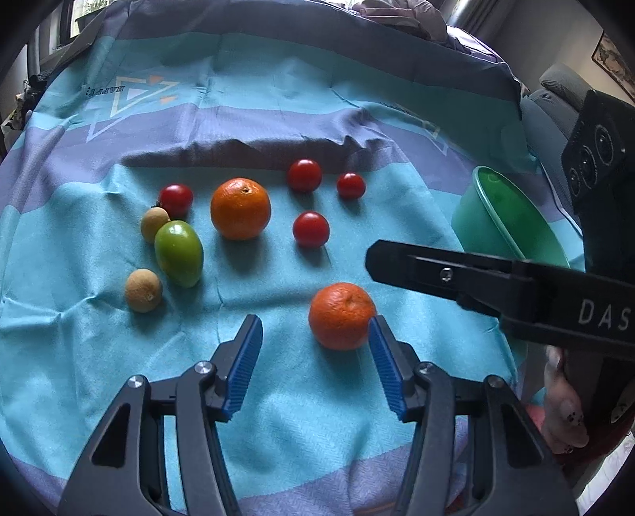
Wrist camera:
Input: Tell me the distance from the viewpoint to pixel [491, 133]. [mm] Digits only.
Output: 500
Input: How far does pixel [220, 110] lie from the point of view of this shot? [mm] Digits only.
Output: 262
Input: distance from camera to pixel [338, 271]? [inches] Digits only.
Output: 7.4
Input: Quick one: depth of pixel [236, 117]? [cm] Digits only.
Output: 25.6
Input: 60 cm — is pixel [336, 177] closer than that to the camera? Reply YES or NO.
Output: YES
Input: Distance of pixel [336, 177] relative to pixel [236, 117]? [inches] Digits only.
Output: 6.0
